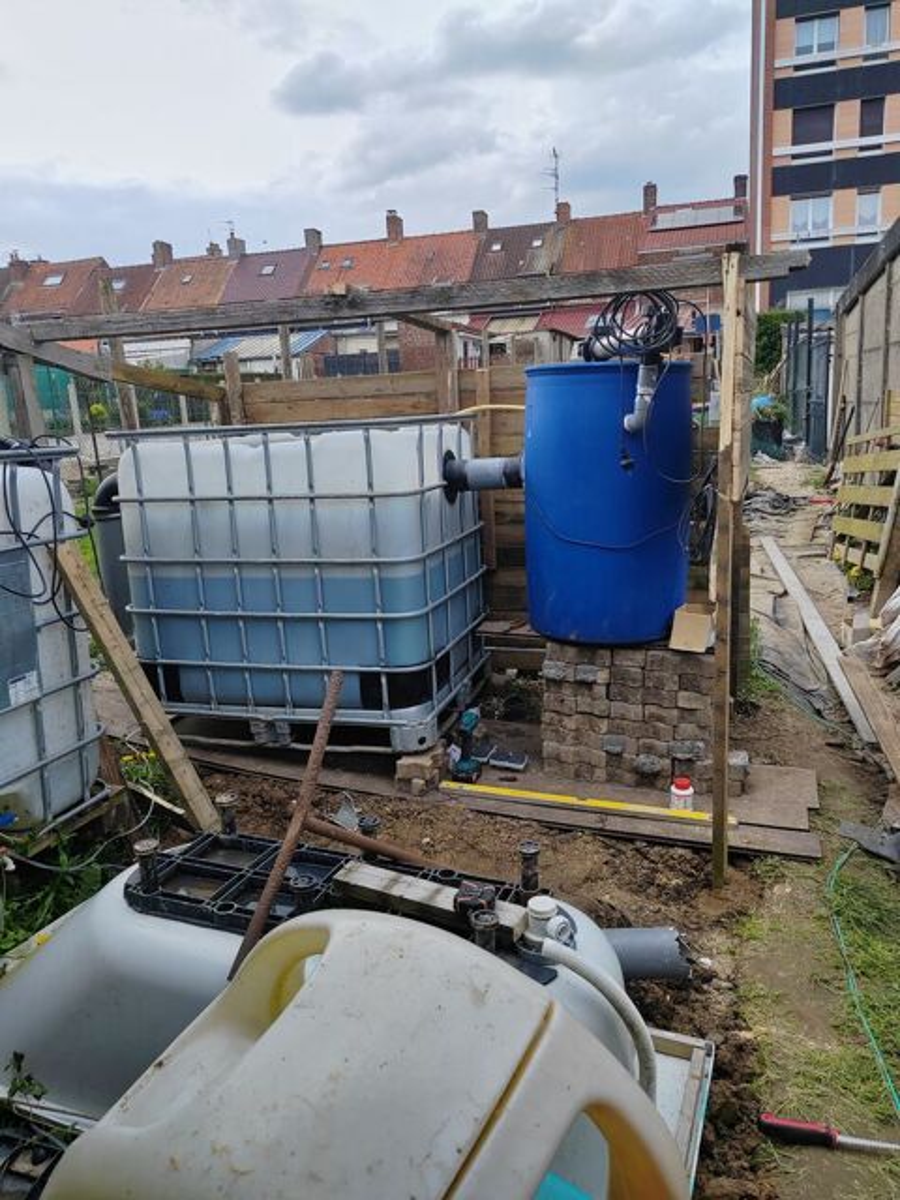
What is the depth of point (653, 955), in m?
2.222
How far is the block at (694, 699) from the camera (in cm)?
317.4
